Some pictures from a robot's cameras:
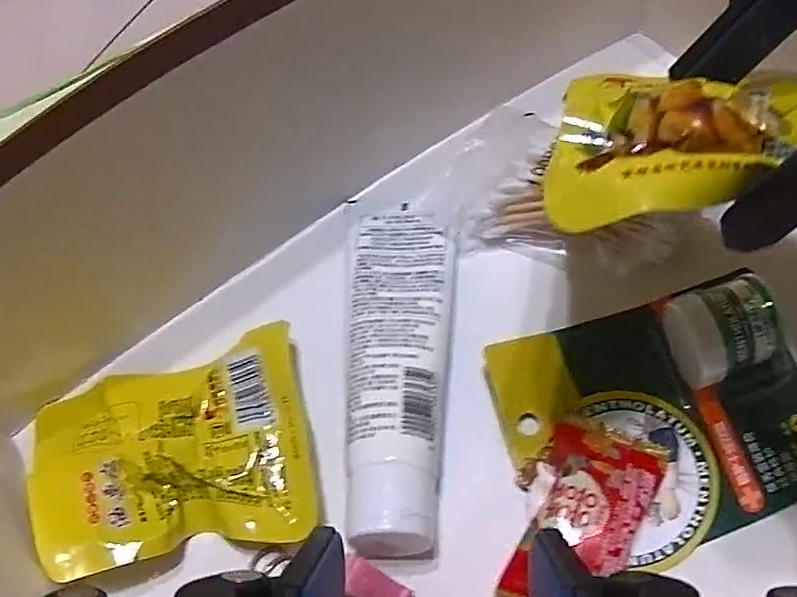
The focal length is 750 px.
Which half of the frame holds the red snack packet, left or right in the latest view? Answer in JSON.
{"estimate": "right"}
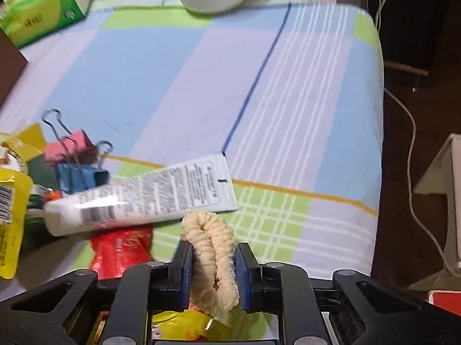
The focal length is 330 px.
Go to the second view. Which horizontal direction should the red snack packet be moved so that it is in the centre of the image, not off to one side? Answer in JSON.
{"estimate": "right"}
